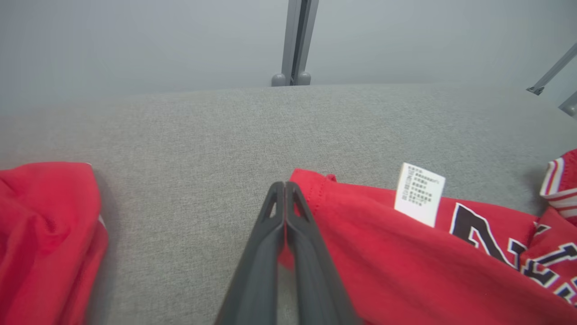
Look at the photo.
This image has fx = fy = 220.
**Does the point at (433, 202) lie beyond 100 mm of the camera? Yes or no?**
yes

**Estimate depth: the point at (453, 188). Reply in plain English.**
The distance between the lens and the point at (453, 188) is 232 mm.

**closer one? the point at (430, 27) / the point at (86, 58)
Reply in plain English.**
Measured from the camera, the closer of the point at (430, 27) and the point at (86, 58) is the point at (86, 58).

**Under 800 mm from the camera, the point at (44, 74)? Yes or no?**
yes

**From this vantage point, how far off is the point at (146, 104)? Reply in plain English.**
As far as I can tell, the point at (146, 104) is 285 mm from the camera.

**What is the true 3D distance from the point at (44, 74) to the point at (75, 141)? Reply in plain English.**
The point at (44, 74) and the point at (75, 141) are 445 mm apart.

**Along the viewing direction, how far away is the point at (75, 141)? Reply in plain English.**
The camera sees the point at (75, 141) at a depth of 231 mm.

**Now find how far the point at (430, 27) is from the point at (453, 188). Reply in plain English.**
The distance from the point at (453, 188) to the point at (430, 27) is 591 mm.

